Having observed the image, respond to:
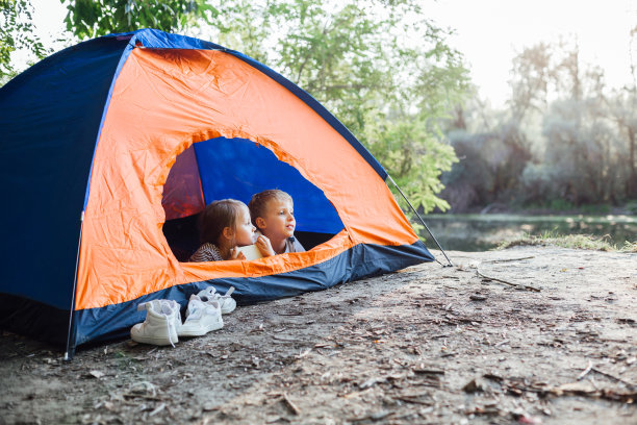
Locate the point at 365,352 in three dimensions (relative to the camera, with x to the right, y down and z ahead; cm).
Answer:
(19, 57, 204)

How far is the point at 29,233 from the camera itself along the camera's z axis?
2.60 meters

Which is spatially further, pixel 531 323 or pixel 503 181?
pixel 503 181

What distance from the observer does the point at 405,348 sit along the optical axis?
6.80 feet

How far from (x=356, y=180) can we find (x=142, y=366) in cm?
217

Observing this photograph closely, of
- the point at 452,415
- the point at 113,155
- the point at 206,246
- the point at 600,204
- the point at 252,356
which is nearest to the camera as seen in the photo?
the point at 452,415

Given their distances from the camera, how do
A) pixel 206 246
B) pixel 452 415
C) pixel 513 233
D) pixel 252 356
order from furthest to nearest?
pixel 513 233, pixel 206 246, pixel 252 356, pixel 452 415

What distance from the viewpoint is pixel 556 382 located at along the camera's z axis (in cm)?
166

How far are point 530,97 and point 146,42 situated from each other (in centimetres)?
2301

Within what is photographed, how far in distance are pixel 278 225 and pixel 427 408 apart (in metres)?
2.29

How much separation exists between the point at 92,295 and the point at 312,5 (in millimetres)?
6068

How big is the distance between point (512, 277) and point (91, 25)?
158 inches

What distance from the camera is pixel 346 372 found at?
1.84 m

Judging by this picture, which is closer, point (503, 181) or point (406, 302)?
point (406, 302)

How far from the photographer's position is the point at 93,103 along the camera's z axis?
2.65m

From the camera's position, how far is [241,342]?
2.27 meters

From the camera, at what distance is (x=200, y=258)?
10.6 ft

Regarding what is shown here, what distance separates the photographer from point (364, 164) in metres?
3.85

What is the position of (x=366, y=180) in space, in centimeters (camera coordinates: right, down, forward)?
(37, -24, 381)

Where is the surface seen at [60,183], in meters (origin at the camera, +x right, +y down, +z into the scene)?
(-1.31, -0.15, 2.54)

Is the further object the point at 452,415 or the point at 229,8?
the point at 229,8

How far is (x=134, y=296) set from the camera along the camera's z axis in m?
2.48

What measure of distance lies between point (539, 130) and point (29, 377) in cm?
1996
